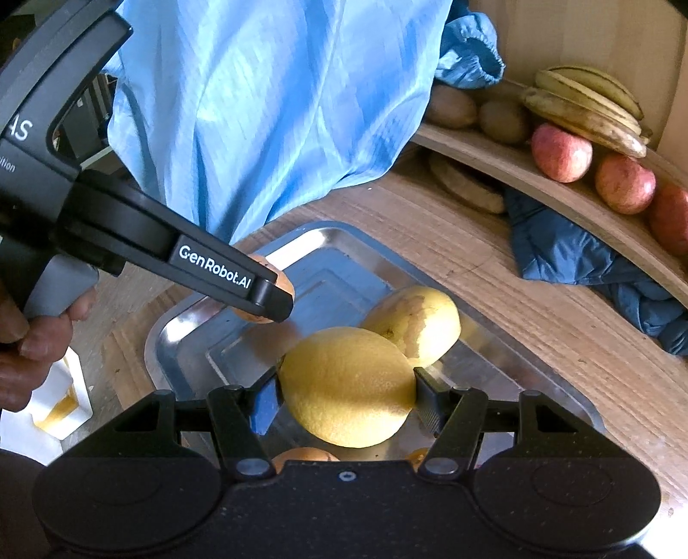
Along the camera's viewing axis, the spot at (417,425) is 0.179 m out.
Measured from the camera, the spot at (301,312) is 0.231 m away.
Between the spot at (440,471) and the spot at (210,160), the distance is 0.291 m.
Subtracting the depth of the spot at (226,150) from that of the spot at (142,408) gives -0.186 m.
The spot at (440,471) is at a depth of 0.054 m.
